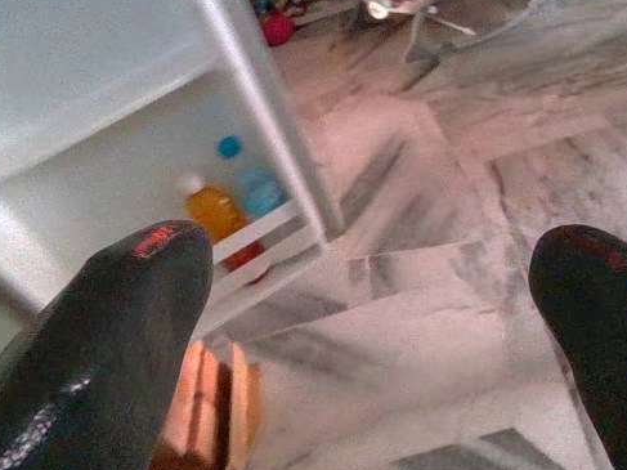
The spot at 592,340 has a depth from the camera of 8.1 cm.
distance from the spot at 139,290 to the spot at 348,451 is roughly 86.8 cm
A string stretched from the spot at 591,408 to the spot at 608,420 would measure 0.5 cm.
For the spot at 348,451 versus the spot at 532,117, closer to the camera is the spot at 348,451.
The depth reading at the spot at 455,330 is 94.7 cm.
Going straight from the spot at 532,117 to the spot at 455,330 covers 65.2 cm.
